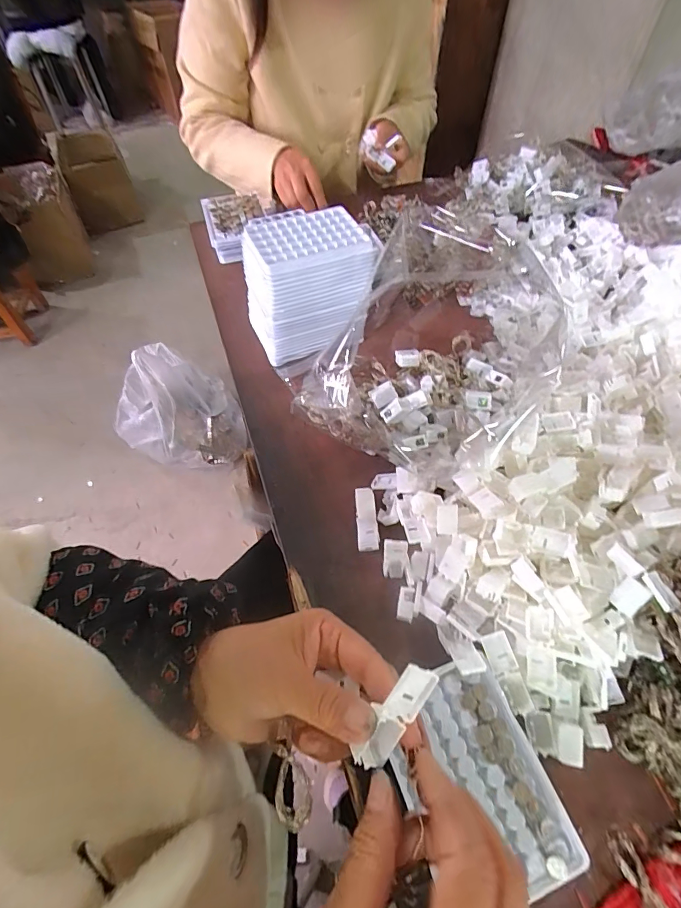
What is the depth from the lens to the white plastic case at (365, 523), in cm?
40.7
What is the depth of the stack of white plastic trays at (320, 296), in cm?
50.9
